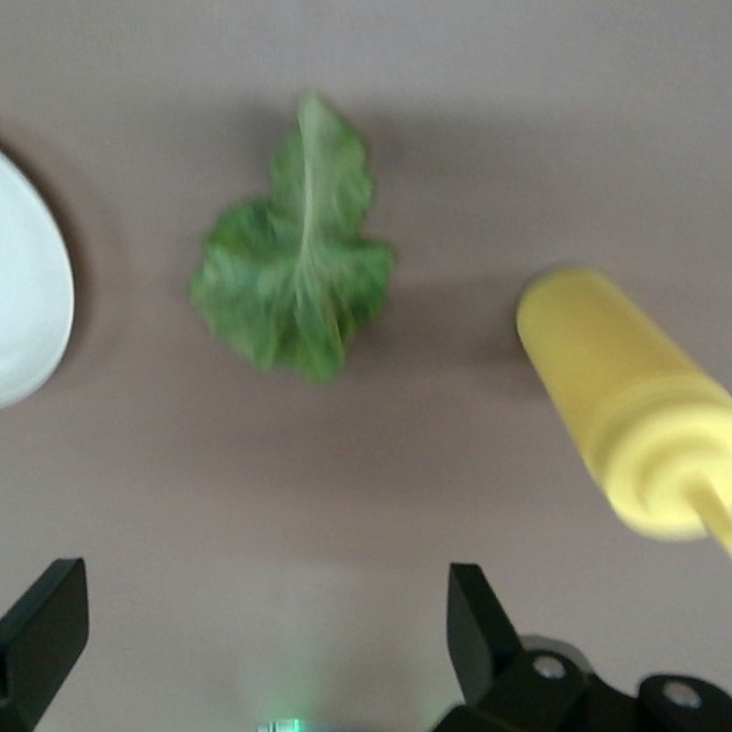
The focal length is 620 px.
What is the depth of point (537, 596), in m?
0.494
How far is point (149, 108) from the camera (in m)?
0.349
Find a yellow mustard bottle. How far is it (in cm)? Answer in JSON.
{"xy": [671, 450], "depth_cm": 23.4}
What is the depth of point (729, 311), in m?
0.376
